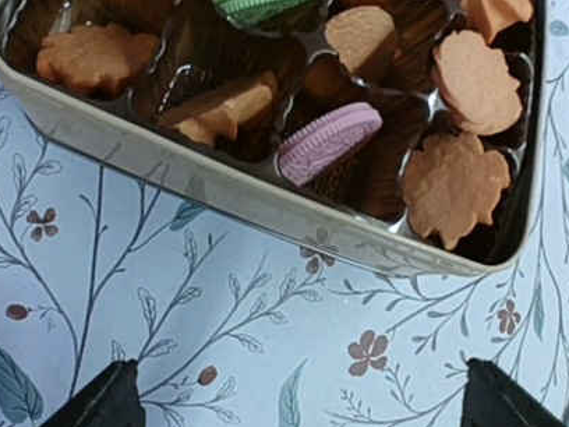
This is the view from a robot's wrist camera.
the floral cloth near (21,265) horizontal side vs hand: left
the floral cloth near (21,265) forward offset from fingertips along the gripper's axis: 4.9 cm
